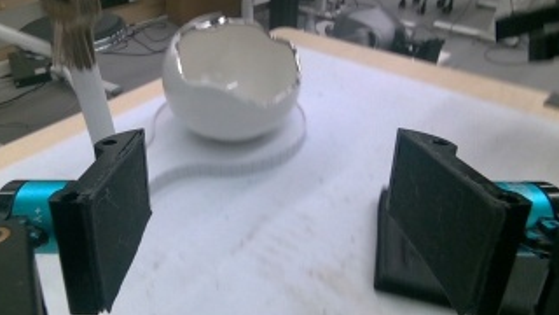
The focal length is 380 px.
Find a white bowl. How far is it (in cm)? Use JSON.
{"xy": [231, 67], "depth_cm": 40.9}
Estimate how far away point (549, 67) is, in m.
2.031
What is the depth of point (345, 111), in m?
0.451
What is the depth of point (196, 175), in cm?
36.0
